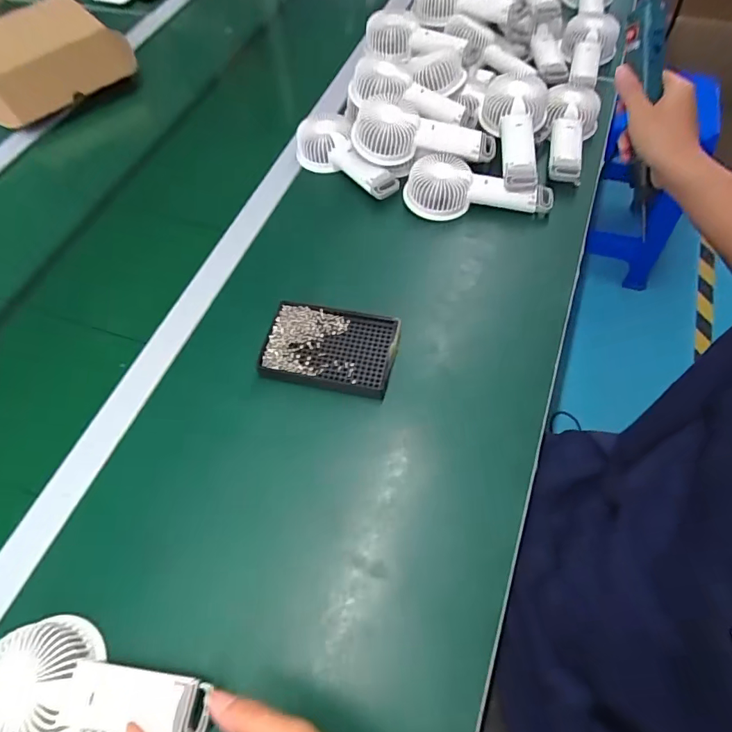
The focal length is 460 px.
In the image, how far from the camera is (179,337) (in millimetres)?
561

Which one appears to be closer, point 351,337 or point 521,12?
point 351,337

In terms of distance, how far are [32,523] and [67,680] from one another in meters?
0.168

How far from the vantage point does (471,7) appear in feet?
2.414

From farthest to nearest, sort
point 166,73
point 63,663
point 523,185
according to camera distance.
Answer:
point 166,73 > point 523,185 > point 63,663

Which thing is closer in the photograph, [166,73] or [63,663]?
[63,663]

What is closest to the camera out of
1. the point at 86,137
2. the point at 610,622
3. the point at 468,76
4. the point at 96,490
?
the point at 610,622

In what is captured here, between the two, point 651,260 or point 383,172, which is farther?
point 651,260

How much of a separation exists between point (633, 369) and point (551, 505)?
44.00 inches

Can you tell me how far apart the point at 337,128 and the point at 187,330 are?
1.135 feet

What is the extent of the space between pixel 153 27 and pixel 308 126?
59.5cm

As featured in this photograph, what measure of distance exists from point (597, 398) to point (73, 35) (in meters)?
1.526

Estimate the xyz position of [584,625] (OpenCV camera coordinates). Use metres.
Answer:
(0.197, 0.234, 0.413)

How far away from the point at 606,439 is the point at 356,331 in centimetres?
30.5

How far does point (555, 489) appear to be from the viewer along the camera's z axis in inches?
19.31

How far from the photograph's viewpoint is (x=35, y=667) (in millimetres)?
344

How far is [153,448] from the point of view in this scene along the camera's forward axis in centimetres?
47.9

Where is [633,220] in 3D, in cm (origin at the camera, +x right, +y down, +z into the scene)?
(74.2, -40.3, 126.8)

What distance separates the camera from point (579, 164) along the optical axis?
23.39 inches

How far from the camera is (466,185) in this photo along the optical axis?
574mm

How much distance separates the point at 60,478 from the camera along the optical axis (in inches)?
18.17

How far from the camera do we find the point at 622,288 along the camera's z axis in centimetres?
135.8

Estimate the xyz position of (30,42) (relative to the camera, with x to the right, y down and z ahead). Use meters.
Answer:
(-0.551, -0.532, 0.751)
